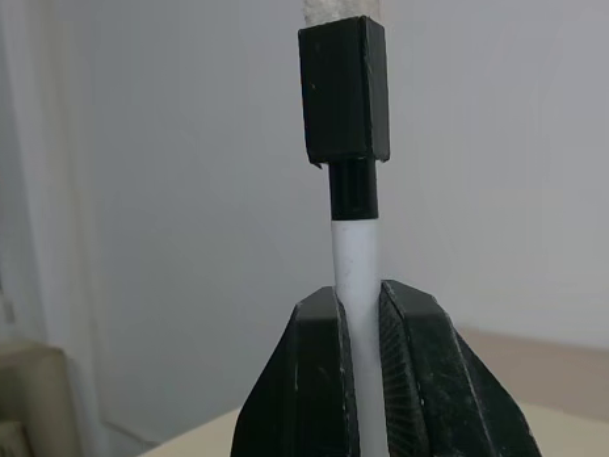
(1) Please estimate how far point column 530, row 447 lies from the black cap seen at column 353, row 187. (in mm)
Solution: approx 51 mm
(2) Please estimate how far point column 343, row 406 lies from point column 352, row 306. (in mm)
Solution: approx 33 mm
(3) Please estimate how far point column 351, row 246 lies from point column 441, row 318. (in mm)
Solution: approx 23 mm
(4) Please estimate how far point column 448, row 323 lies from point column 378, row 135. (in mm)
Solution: approx 37 mm
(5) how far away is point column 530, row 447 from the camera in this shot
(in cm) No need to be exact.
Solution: 6 cm from the camera.
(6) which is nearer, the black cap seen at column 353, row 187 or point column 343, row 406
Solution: It's point column 343, row 406.
